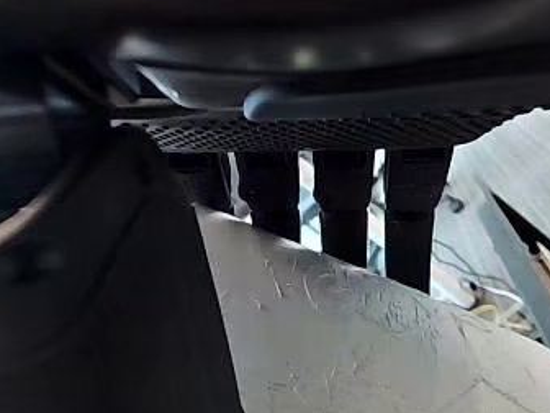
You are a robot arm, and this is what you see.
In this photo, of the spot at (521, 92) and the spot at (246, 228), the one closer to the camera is the spot at (521, 92).
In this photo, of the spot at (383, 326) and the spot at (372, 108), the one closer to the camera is the spot at (372, 108).
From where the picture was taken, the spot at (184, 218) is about 3 in away.
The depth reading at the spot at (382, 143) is 3 in.
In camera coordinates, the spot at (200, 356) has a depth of 3 in.
